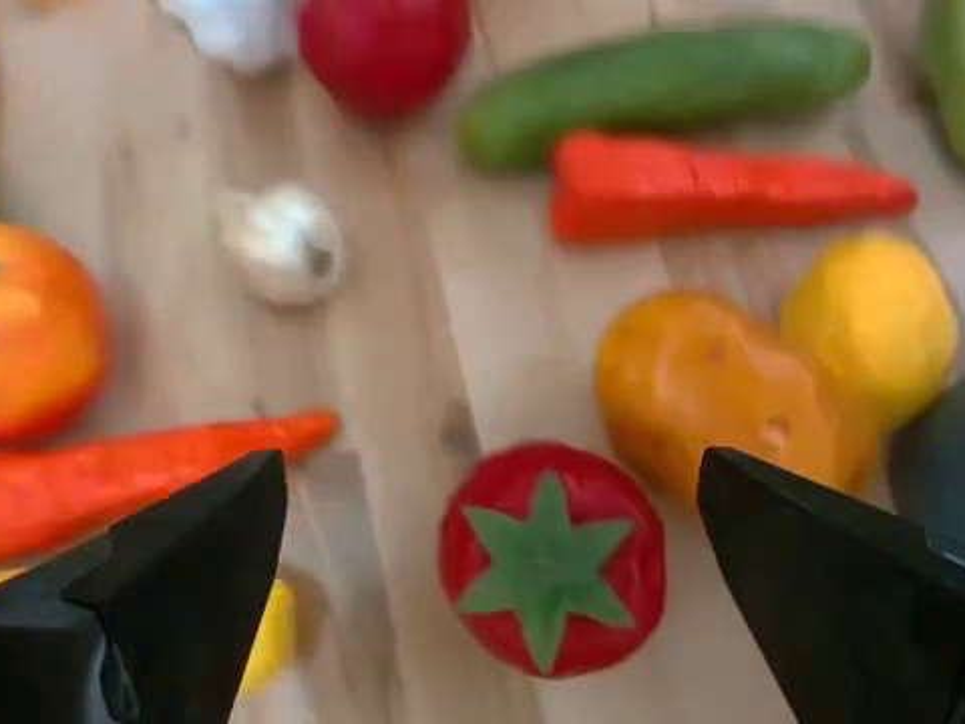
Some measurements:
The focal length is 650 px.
Prompt: If this photo were printed on thin paper and viewed from the front, which side would the lemon at [869, 316] be on, right or left?
(a) right
(b) left
Response: a

Prompt: To tow the carrot at [87, 483] over to the red tomato at [551, 558], which way should the robot drag it, left or right?
(a) left
(b) right
Response: b

Prompt: To set a sponge in the same half of the image as the lemon at [869, 316], should the robot put it in the left or right half?
(a) left
(b) right
Response: b

Prompt: If a cover slid in from the right edge of the image, would the carrot at [87, 483] be hidden before or after the red tomato at [551, 558]?
(a) before
(b) after
Response: b

